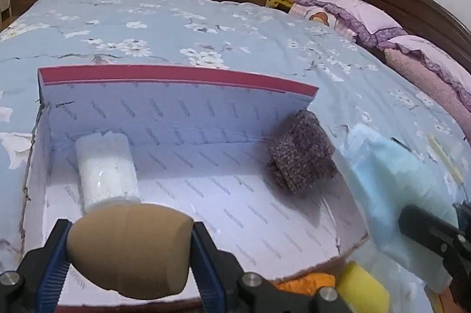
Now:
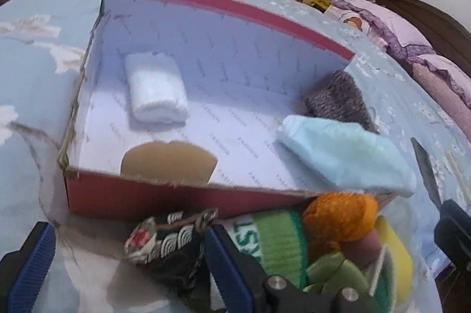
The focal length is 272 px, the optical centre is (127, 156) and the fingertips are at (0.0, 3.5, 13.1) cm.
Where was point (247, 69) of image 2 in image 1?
[203, 127]
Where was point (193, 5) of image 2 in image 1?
[134, 81]
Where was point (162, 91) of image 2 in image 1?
[110, 184]
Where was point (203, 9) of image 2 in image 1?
[145, 82]
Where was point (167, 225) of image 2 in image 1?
out of view
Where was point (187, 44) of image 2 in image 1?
[135, 117]
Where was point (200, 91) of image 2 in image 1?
[154, 164]
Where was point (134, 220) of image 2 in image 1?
out of view
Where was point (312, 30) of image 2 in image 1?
[267, 77]
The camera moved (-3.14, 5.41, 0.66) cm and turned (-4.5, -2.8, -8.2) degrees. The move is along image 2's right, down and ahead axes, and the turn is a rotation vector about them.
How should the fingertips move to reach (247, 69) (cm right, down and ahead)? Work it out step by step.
In image 1: (203, 127)
Lens distortion: too large to triangulate
Depth by eye ≈ 25.4 cm
Right of the camera ≈ 12.6 cm
Down from the camera ≈ -9.2 cm
From the fingertips = (right, down, depth) - fingertips = (12.6, -9.2, 25.4) - (0.0, 3.5, 13.1) = (12.6, -12.7, 12.3) cm
Would the fingertips close on that exact spot? no
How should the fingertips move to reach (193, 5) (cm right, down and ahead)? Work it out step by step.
In image 1: (134, 81)
Lens distortion: too large to triangulate
Depth by eye ≈ 20.4 cm
Right of the camera ≈ 5.7 cm
Down from the camera ≈ -13.1 cm
From the fingertips = (right, down, depth) - fingertips = (5.7, -13.1, 20.4) - (0.0, 3.5, 13.1) = (5.7, -16.6, 7.3) cm
Would the fingertips close on that exact spot? no
